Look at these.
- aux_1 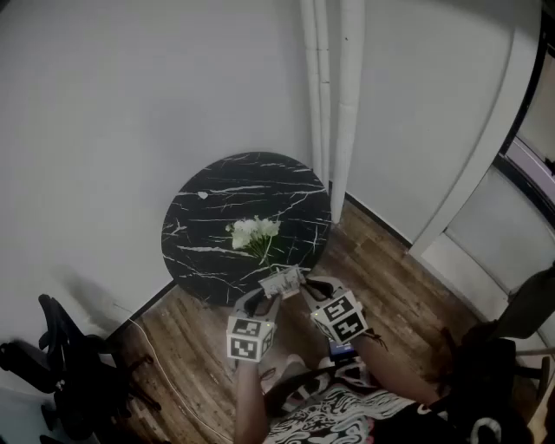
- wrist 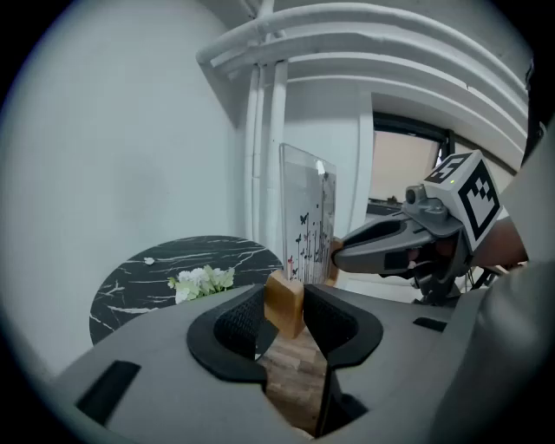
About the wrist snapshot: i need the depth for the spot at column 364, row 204 80.1 centimeters
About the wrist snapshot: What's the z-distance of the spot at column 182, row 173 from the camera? 67.7 centimeters
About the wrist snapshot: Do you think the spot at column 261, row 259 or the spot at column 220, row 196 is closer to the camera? The spot at column 261, row 259
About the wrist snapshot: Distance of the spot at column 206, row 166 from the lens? 82.6 centimeters
